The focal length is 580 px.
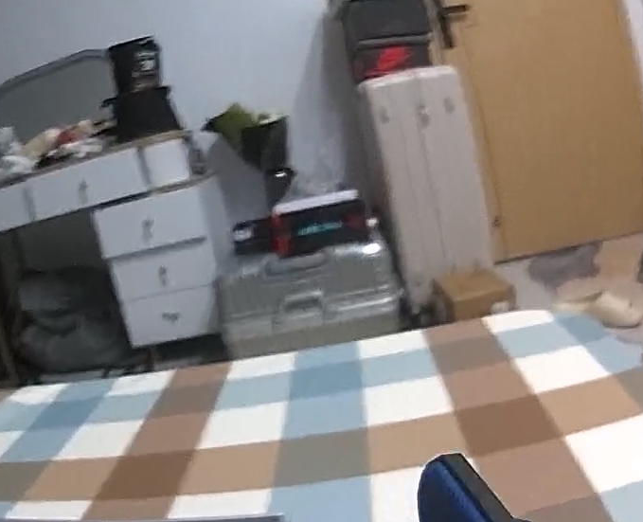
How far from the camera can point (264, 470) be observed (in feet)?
1.245

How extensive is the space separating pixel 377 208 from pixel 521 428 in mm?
1595

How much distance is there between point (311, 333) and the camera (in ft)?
5.021

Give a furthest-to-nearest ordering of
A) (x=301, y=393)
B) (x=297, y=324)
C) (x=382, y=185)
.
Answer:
(x=382, y=185), (x=297, y=324), (x=301, y=393)

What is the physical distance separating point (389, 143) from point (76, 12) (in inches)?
53.25

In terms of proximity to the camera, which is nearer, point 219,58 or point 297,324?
point 297,324

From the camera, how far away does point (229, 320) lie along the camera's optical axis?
1539 millimetres

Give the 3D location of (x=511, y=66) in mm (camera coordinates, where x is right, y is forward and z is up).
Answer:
(761, 2088, 732)

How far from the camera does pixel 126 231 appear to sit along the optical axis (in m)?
1.732

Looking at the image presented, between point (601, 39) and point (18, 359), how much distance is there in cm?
262.7

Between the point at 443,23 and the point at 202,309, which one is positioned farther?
the point at 443,23

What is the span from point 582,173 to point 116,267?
5.890 ft

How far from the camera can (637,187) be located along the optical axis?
2178mm

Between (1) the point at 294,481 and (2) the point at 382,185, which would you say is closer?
(1) the point at 294,481

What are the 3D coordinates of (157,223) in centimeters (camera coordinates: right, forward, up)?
(-49.7, 173.4, 11.8)

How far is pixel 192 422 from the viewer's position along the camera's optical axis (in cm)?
47.3

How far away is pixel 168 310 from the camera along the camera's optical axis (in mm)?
1804

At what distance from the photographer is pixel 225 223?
1993mm

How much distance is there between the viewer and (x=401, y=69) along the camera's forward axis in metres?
1.714

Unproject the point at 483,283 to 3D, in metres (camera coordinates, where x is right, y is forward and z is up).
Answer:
(0.439, 1.531, -0.056)

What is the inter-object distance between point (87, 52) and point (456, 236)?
4.858 ft

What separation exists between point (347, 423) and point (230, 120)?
158.6 cm

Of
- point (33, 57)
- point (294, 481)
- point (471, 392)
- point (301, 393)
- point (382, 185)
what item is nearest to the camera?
point (294, 481)
